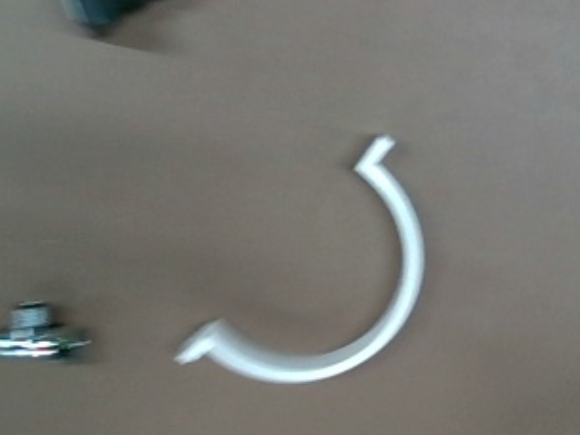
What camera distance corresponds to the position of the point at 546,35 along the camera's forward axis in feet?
1.505

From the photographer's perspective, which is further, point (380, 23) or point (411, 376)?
point (411, 376)

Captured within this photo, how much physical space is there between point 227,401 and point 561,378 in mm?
229

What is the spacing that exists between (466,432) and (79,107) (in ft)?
1.113

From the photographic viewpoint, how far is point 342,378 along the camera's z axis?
50.7 cm

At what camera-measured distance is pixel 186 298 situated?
19.85 inches

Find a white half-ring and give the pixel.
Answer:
[386,327]

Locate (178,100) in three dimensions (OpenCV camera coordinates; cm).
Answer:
(-7.2, -7.6, 48.1)

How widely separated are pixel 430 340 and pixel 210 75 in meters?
0.228

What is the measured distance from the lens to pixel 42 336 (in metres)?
0.503

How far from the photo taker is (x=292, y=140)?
481 millimetres

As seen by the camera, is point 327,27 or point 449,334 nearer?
point 327,27

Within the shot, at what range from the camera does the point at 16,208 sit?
1.643ft

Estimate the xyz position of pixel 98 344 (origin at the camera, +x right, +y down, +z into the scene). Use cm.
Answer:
(-12.9, 8.5, 51.3)

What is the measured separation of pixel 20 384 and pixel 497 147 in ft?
1.180

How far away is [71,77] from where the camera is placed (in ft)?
1.585

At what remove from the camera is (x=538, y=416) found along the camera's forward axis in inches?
19.81
